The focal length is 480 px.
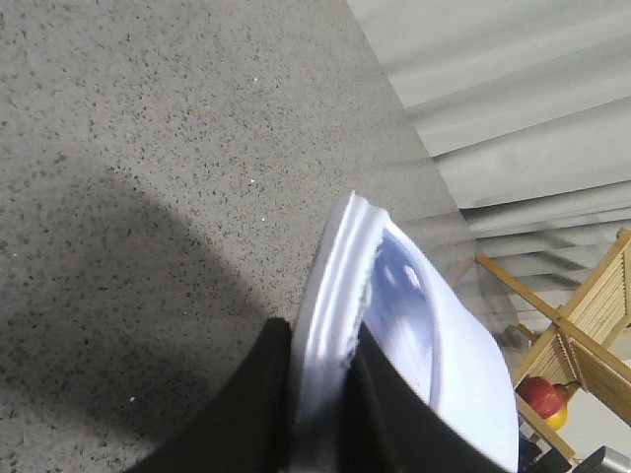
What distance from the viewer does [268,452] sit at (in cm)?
6.9

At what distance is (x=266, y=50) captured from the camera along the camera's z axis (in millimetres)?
379

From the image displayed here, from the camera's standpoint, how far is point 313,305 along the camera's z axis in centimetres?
9.9

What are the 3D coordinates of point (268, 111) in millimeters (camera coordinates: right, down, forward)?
(-36, -79, 367)

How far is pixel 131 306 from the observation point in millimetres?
228

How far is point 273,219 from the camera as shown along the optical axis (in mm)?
347

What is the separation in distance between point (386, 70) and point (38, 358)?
1.870 feet

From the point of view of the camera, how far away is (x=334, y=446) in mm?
91

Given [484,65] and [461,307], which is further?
[484,65]

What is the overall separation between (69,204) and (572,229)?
40.62 inches

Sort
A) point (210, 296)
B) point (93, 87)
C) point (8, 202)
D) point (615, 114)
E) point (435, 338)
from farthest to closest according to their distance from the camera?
1. point (615, 114)
2. point (210, 296)
3. point (93, 87)
4. point (8, 202)
5. point (435, 338)

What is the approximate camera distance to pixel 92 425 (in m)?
0.20

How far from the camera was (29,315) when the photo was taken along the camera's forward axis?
0.611 ft

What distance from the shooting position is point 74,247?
208 mm

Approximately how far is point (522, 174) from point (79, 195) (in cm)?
78.2

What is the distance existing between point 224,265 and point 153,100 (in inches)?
4.00

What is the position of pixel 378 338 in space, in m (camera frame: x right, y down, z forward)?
(0.019, 0.038, 0.153)

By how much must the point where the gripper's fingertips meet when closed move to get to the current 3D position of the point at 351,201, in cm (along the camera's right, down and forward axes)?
(0.9, -3.7, 0.4)

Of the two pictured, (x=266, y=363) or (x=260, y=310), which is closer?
(x=266, y=363)

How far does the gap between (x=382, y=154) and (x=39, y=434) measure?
471mm

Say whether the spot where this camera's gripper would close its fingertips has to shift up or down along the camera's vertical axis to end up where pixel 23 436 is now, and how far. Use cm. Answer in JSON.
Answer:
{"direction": "down", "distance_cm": 4.6}

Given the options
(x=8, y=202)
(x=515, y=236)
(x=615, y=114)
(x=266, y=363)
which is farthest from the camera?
(x=515, y=236)

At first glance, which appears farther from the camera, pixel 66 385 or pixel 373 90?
pixel 373 90

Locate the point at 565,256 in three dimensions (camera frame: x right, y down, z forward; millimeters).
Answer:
(565, 90, 1111)

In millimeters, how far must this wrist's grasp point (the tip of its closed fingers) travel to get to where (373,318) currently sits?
41

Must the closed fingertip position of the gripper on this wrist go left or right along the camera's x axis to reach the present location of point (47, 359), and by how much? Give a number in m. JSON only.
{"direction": "left", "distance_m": 0.103}

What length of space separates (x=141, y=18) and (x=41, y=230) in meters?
0.13
